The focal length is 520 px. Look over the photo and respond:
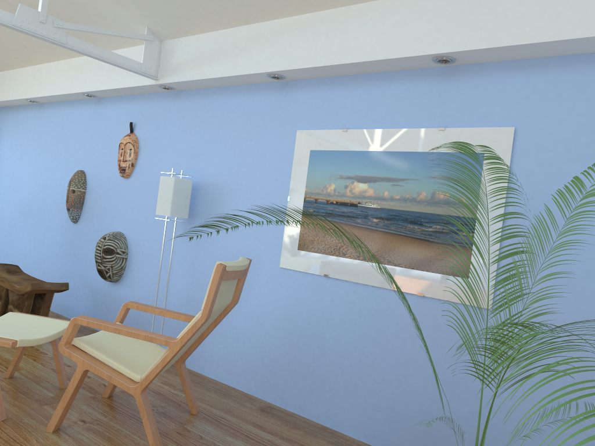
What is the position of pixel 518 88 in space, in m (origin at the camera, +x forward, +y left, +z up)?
(2.63, -1.13, 0.69)

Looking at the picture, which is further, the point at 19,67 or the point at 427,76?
the point at 19,67

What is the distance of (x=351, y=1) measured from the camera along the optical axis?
304 centimetres

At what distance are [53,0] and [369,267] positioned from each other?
3.37 m

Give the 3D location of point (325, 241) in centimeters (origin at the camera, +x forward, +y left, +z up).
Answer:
(328, -18, -12)

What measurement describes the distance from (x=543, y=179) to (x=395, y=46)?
42.0 inches

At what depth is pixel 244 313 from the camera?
3.67m

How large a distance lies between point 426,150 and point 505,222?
597 millimetres

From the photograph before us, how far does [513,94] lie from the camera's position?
8.68ft

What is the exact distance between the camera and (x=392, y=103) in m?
3.07

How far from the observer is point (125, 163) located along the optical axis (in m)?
4.66

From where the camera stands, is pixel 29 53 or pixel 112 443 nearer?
pixel 112 443

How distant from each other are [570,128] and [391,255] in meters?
1.13

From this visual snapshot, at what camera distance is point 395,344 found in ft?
9.64

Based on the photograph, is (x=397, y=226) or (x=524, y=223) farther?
(x=397, y=226)

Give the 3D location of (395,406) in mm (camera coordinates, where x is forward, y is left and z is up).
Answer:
(2909, -553, -1035)

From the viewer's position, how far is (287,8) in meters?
3.29

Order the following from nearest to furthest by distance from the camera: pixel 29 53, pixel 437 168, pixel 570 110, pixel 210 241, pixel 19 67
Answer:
pixel 570 110 < pixel 437 168 < pixel 210 241 < pixel 29 53 < pixel 19 67

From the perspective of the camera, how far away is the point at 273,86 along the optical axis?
12.0 ft

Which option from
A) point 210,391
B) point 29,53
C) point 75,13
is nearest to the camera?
point 210,391

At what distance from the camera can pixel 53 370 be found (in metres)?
3.55

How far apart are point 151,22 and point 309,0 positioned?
148cm

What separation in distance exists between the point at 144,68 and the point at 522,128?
2872 millimetres
